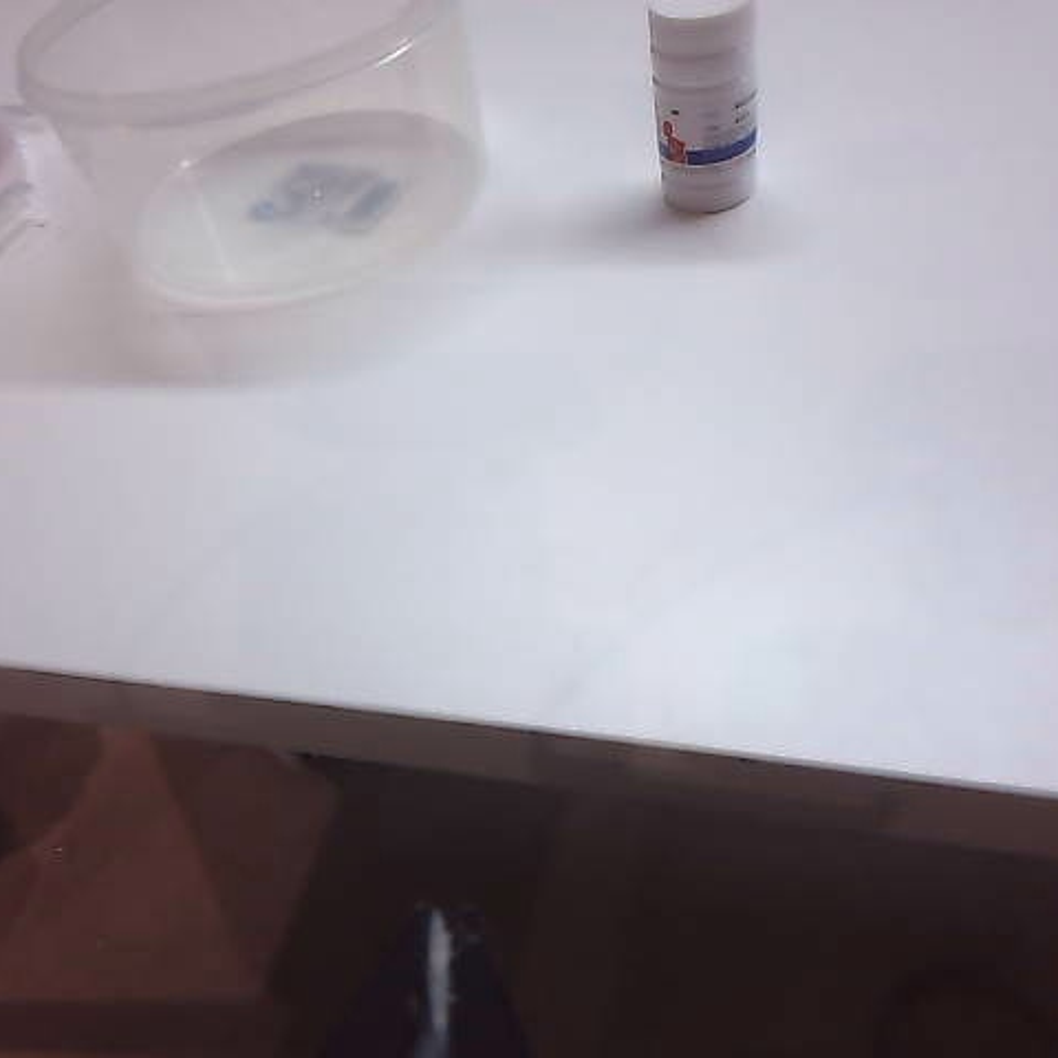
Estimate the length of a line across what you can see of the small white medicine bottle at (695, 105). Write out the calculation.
Real span: about 3.2 cm
Endpoints: (655, 107), (756, 104)
Span in the image = sqrt((756 - 655)^2 + (107 - 104)^2) = 101 px
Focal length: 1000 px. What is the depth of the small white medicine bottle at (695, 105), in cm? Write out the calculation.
Depth = focal length * real span / span in the image = 1000 * 3.2 / 101 = 31.7 cm
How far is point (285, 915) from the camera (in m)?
0.96
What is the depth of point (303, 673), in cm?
23.6
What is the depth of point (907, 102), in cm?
36.7
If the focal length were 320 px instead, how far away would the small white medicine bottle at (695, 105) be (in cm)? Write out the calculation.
Depth = focal length * real span / span in the image = 320 * 3.2 / 101 = 10.1 cm
